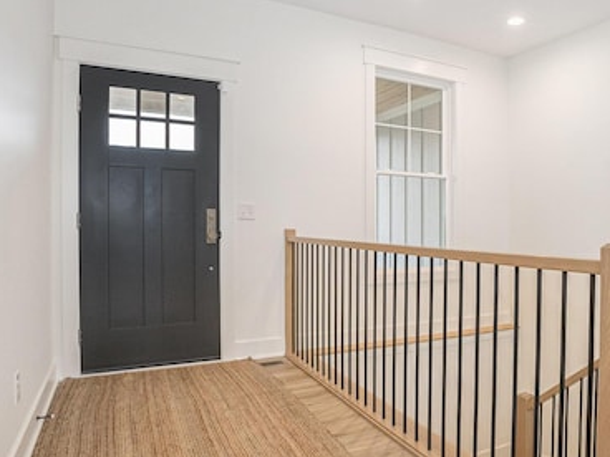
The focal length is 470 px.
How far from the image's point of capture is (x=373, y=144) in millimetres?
3943

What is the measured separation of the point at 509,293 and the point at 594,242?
3.27 feet

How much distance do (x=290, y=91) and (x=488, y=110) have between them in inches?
78.5

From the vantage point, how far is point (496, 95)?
443 cm

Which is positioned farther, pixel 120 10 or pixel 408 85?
pixel 408 85

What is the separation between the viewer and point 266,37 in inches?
145

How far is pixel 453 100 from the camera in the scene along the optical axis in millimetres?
4258

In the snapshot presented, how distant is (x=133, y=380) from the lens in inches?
124

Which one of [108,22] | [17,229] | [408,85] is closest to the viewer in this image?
[17,229]

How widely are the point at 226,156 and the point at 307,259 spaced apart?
95cm

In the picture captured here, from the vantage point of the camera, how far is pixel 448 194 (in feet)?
13.9

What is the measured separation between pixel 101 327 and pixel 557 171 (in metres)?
3.79

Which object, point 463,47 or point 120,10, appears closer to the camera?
point 120,10

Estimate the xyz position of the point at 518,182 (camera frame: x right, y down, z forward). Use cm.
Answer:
(210, -45, 433)

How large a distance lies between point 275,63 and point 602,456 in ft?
10.9

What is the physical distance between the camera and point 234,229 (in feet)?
11.7

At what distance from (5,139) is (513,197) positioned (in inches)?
157

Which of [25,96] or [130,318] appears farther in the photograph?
[130,318]

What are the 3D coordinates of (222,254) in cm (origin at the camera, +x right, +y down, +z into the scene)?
(-56, 19, 354)

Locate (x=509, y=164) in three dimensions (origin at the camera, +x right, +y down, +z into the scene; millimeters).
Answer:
(2057, -643, 4437)

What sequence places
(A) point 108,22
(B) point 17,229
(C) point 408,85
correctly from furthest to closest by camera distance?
(C) point 408,85, (A) point 108,22, (B) point 17,229

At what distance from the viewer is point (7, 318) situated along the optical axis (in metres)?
1.90

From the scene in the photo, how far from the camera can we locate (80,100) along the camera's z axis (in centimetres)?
333
